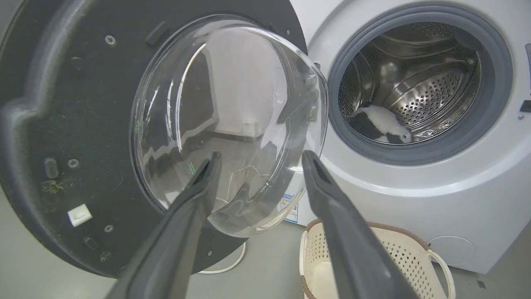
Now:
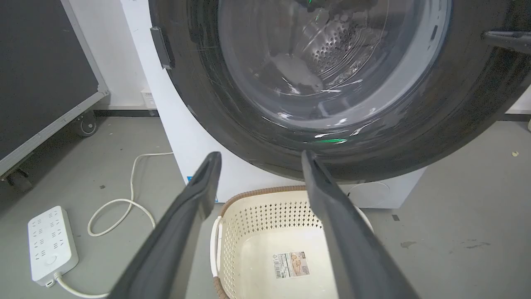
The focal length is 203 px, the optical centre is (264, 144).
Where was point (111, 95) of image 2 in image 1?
[219, 121]
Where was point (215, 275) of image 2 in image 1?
[301, 274]
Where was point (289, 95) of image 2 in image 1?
[377, 142]
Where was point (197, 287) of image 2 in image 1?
[274, 290]
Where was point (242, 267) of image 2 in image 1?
[314, 285]
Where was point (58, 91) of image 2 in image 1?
[190, 114]
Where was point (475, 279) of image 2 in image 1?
out of view
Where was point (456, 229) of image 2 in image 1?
out of view
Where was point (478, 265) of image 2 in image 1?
out of view
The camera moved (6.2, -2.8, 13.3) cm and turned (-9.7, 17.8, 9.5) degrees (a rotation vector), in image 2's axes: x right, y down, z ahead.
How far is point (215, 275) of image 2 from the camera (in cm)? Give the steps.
Match in image 1: (301, 274)
Lens distortion: small
With the camera's turn undone = (301, 274) rotated by (9.7, -17.8, -9.5) degrees = (253, 226)
Disparity in y = 226 - 275 = -49 px
Pixels from centre = 226 - 144 = 82 px
Depth = (focal length * move down - pixels from centre * move ahead) / disparity = (203 * (-2.8) - 82 * 13.3) / (-49) = (-568.4 - 1090.6) / (-49) = -1659 / (-49) = 33.9 cm
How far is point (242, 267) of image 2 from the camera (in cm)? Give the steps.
Match in image 1: (314, 285)
Lens distortion: small
With the camera's turn undone = (314, 285) rotated by (9.7, -17.8, -9.5) degrees = (266, 231)
Disparity in y = 231 - 267 = -36 px
Pixels from centre = 231 - 144 = 87 px
Depth = (focal length * move down - pixels from centre * move ahead) / disparity = (203 * (-2.8) - 87 * 13.3) / (-36) = (-568.4 - 1157.1) / (-36) = -1725.5 / (-36) = 47.9 cm
